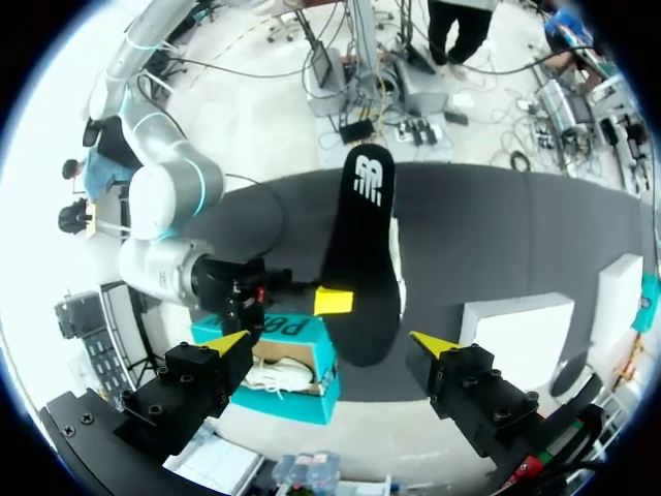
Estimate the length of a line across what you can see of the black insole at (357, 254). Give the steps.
True size ~ 6.6 cm
Edges: (325, 256), (389, 254)
Apparent size = sqrt((389 - 325)**2 + (256 - 254)**2) = 64 px
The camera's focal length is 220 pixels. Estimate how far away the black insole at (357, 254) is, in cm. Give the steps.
Distance = focal length * true size / apparent size = 220 * 6.6 / 64 = 22.7 cm
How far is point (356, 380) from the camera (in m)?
0.587
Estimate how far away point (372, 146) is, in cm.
22.1
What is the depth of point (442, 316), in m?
0.511
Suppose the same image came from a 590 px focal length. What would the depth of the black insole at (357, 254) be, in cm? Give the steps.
Distance = focal length * true size / apparent size = 590 * 6.6 / 64 = 60.8 cm
